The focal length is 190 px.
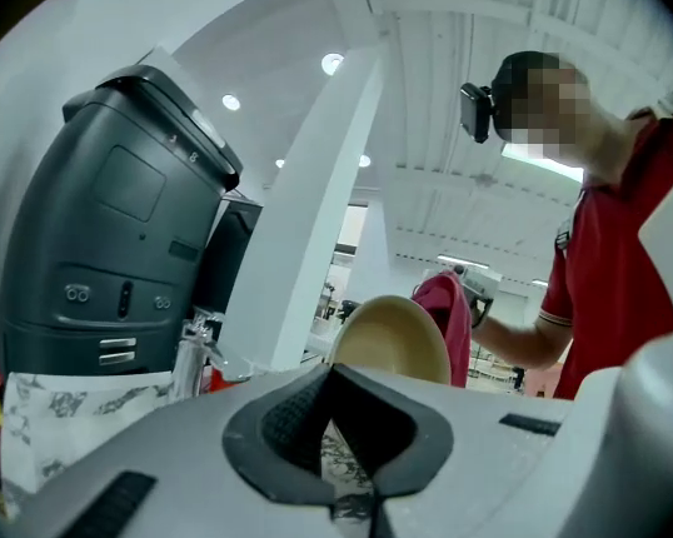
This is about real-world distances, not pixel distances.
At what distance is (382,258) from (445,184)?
355.9 cm

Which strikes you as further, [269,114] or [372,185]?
[372,185]

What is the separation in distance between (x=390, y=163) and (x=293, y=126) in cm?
212.0

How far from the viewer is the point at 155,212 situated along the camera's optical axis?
338 mm

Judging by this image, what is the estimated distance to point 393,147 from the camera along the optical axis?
2.05 meters

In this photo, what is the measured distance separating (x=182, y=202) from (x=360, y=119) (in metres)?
0.80

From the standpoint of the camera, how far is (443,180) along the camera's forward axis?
7.254 ft

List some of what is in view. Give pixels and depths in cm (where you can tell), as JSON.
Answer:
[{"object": "dark grey bin", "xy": [113, 253]}, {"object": "bowl", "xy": [394, 338], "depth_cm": 15.2}]

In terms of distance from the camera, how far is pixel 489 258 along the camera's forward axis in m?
3.86

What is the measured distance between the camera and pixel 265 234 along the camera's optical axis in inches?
24.64

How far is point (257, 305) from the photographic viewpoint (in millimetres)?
563

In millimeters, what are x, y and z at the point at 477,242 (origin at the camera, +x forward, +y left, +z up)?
(3466, -2946, 568)

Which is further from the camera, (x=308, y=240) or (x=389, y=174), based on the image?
(x=389, y=174)

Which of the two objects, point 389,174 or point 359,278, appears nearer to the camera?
point 389,174

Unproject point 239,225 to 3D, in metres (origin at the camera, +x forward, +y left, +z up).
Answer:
(0.810, 0.451, 0.204)

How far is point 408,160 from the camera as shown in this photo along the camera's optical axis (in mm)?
2208

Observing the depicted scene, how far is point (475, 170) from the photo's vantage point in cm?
194.2

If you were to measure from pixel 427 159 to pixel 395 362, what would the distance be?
2668 millimetres
